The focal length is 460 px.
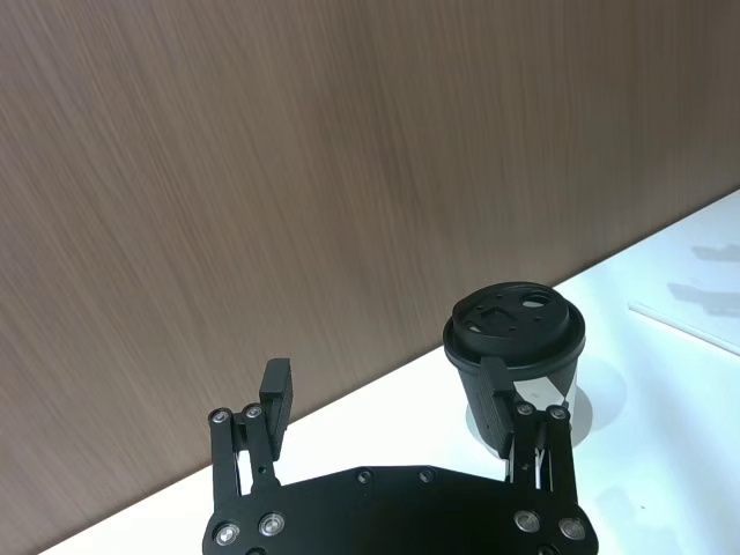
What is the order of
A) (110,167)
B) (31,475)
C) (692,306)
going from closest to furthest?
(110,167) < (31,475) < (692,306)

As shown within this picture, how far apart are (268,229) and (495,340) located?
19.4 centimetres

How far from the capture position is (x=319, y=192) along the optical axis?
368 millimetres

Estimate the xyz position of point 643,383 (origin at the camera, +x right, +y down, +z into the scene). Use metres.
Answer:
(0.214, 0.081, 0.352)

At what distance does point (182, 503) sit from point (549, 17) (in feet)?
1.73

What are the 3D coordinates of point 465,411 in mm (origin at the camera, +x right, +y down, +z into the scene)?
(82, 111, 385)

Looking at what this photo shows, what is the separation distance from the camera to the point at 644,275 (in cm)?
48.3

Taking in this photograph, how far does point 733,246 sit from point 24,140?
0.65m

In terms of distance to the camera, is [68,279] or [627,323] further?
[627,323]

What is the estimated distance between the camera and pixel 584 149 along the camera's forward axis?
1.550 ft

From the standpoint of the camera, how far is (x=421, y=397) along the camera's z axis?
16.27 inches

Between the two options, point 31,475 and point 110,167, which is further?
point 31,475

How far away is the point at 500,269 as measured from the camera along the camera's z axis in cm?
47.4

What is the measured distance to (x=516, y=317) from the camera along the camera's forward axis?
286mm

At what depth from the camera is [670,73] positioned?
489 mm

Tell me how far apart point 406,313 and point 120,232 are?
9.94 inches

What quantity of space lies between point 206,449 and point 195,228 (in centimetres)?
19.5

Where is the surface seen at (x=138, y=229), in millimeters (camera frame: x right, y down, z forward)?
(-164, -36, 321)

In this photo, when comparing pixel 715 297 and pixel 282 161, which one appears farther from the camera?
pixel 715 297

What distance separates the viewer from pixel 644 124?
498mm

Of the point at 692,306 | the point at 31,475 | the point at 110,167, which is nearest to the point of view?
the point at 110,167

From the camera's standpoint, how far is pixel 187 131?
31.5 centimetres

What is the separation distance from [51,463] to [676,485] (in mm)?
437
